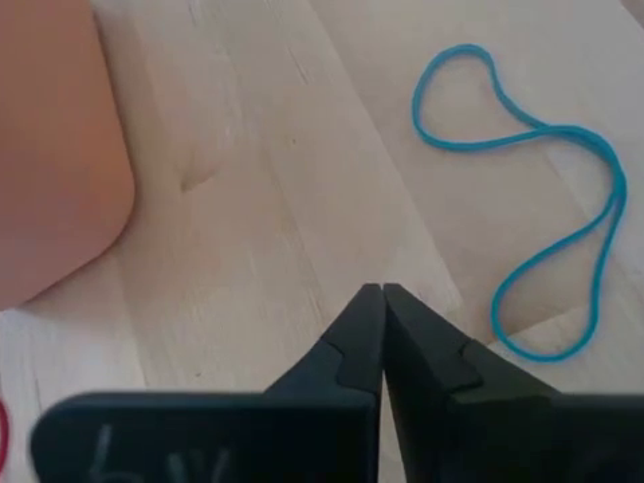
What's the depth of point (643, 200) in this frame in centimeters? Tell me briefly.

Along the camera's viewing axis, point (643, 200) is 13.1 centimeters out.

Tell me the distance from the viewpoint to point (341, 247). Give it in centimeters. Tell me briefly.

The camera is separated from point (341, 247) by 17.0 centimeters.

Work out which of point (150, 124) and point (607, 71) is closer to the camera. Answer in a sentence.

In this photo, of point (150, 124) and point (607, 71), the one closer to the camera is point (607, 71).

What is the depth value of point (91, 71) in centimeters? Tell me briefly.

The camera is separated from point (91, 71) by 22.1 centimeters.

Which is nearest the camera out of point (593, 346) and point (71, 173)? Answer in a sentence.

Checking point (593, 346) against point (71, 173), the one with less depth is point (593, 346).

